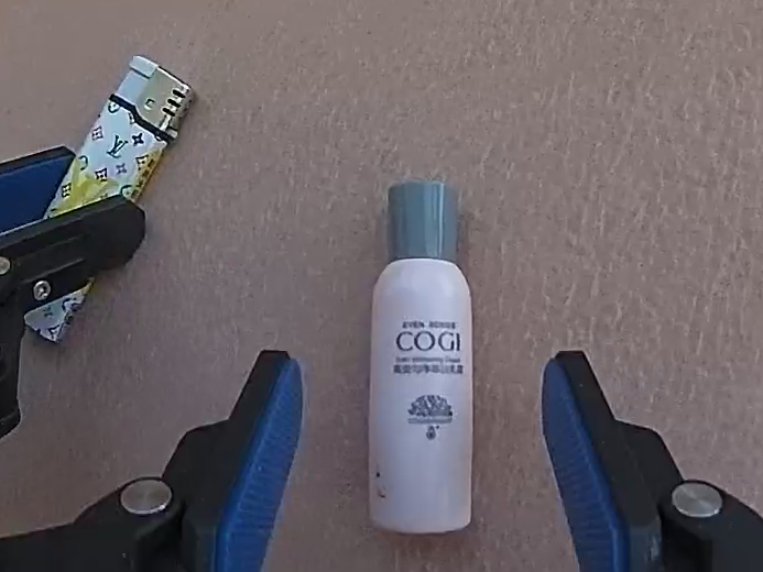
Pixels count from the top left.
Lengthwise, the bottle comes in at around 2.8 in.
The width of the bottle is 0.8 in.
From where the picture was taken, the bottle is about 4.9 in away.
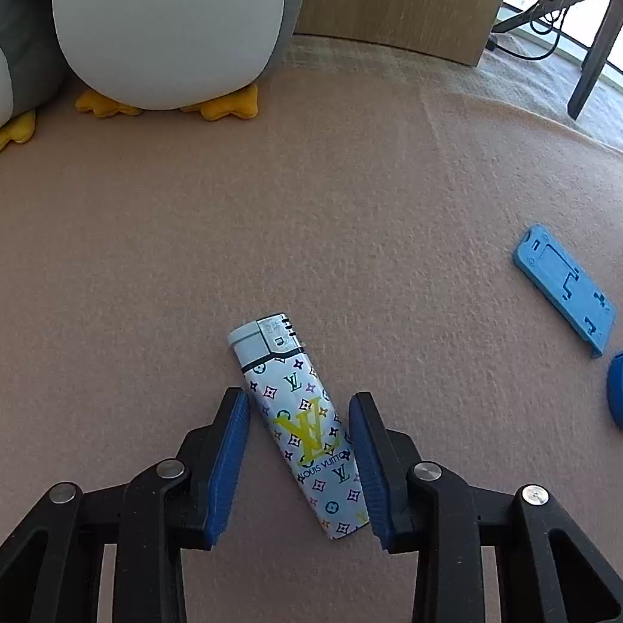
The width of the patterned white lighter is 0.9 in.
From where the picture was taken, the patterned white lighter is about 4.6 in away.
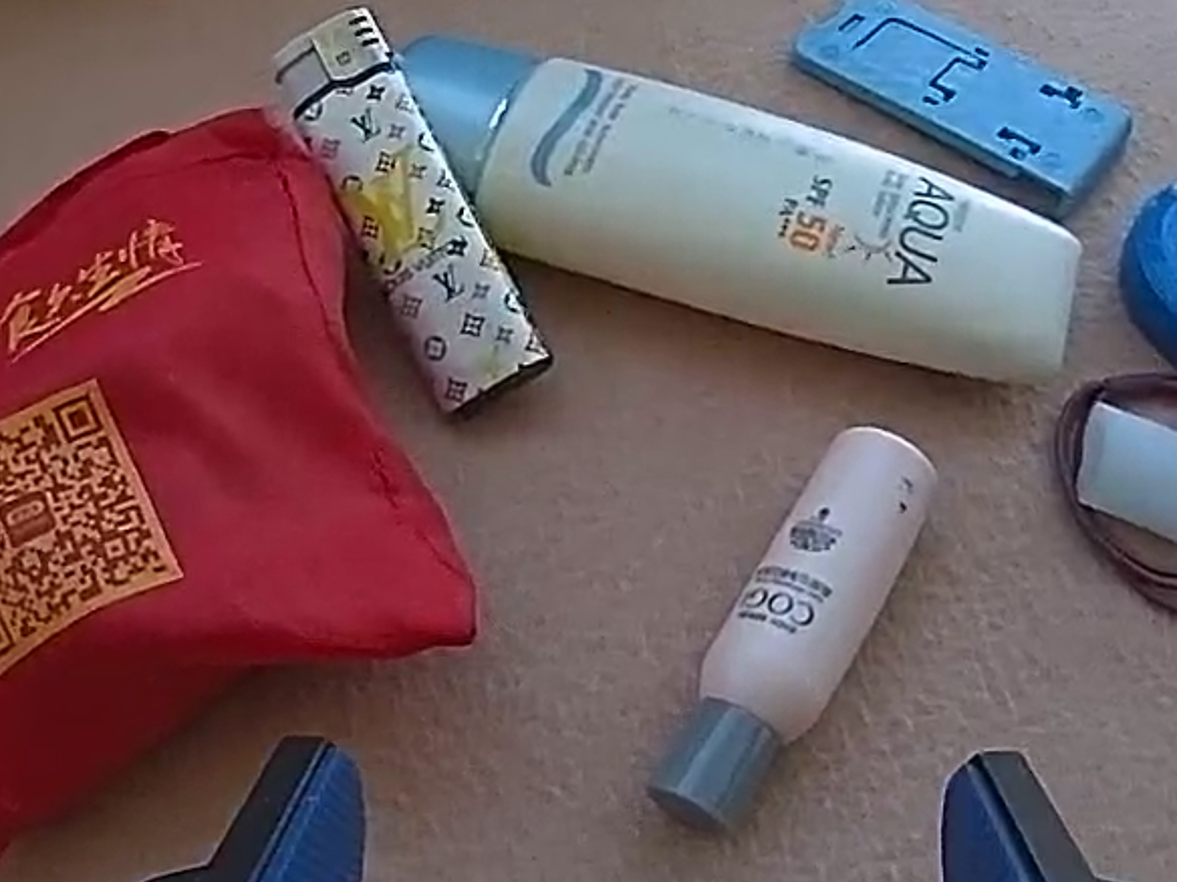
The width of the small pink bottle is 0.8 in.
From where the picture was taken, the red bag is about 6.6 in away.
